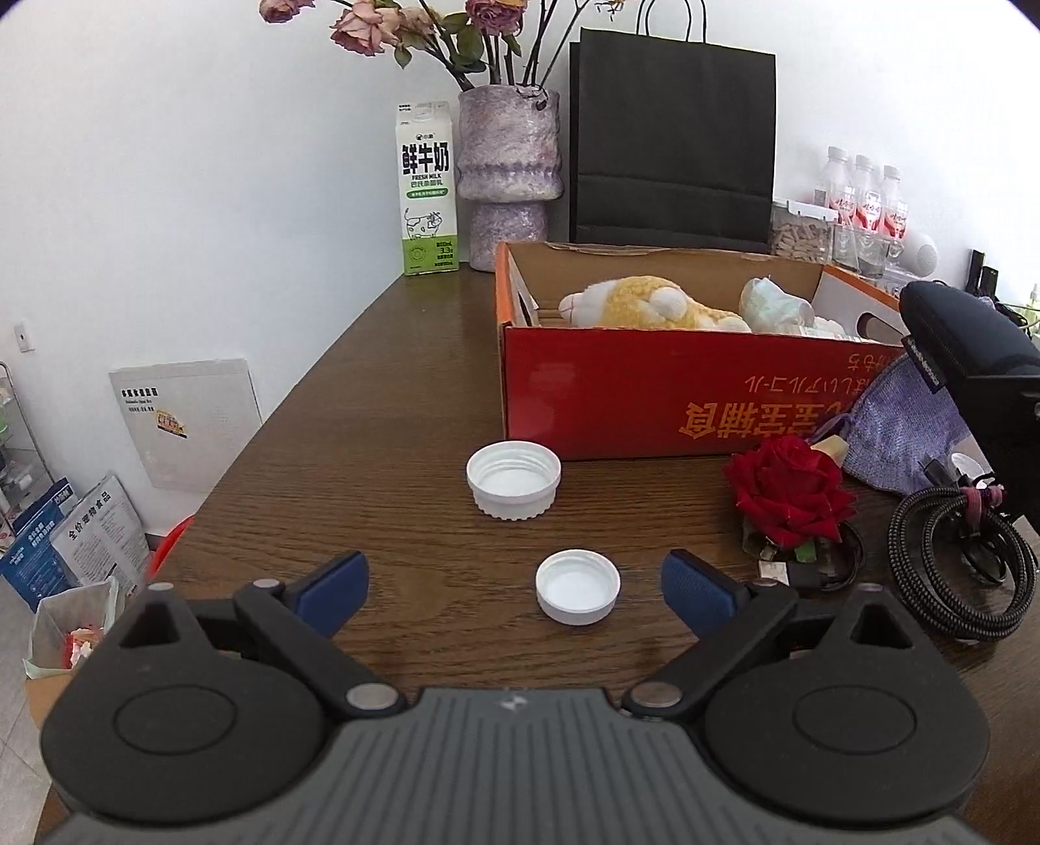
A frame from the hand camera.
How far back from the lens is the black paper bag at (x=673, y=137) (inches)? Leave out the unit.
19.6
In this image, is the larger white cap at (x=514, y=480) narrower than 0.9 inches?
No.
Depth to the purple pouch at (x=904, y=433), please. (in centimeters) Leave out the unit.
22.7
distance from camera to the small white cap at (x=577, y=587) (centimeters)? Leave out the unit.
17.0
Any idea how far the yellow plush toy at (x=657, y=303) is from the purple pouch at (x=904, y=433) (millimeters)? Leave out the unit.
177
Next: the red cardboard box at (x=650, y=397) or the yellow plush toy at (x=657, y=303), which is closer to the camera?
red cardboard box
